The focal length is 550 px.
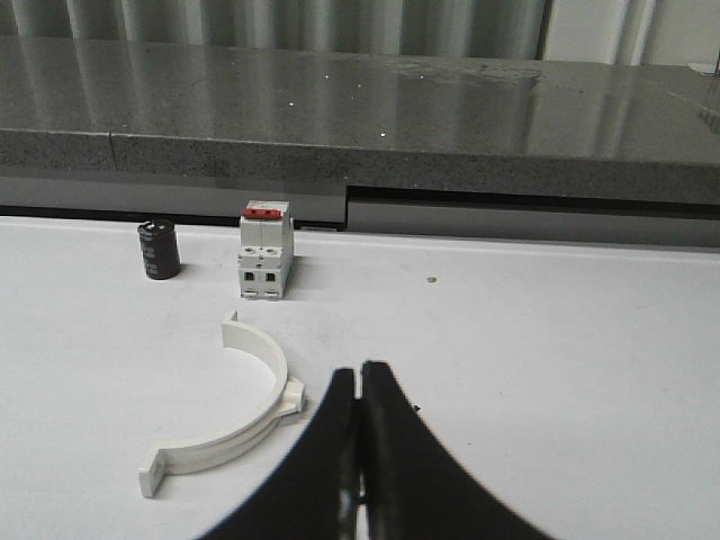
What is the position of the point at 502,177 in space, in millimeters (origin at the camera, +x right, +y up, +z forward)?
(142, 78, 540)

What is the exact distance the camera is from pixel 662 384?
1.302ft

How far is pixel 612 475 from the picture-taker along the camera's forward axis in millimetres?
325

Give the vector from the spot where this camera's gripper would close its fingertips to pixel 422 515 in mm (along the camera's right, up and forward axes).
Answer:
(5, 2, -52)

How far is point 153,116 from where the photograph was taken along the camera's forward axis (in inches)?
23.74

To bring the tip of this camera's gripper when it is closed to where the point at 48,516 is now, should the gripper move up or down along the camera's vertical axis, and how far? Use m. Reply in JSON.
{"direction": "down", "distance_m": 0.103}

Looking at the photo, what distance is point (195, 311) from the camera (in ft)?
1.506

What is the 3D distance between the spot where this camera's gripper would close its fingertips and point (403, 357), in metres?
0.302

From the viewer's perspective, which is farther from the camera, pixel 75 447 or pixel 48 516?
pixel 75 447

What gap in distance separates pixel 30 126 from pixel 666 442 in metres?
0.609

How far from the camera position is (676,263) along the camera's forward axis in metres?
0.557

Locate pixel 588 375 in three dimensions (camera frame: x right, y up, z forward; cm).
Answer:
(16.8, -8.5, 40.3)

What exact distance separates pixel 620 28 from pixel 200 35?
77.6cm

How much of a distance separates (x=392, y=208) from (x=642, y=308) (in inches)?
9.91

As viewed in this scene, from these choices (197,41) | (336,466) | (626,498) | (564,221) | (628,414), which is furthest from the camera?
(197,41)

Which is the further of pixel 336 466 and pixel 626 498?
pixel 626 498

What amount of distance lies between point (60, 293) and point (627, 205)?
1.808 feet

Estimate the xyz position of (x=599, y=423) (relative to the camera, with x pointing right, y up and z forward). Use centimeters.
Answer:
(15.7, -10.8, 36.1)

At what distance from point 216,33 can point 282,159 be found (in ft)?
2.057

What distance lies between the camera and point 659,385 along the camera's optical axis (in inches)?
15.62

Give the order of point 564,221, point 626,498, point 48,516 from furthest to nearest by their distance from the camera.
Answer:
point 564,221 > point 626,498 > point 48,516

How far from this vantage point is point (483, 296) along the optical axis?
492mm

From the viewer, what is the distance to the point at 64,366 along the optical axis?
39.4 cm

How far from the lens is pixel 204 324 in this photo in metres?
0.442

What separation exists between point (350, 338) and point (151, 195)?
28.8 centimetres

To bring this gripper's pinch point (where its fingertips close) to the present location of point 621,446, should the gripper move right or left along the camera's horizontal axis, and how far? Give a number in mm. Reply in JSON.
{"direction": "right", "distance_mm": 161}
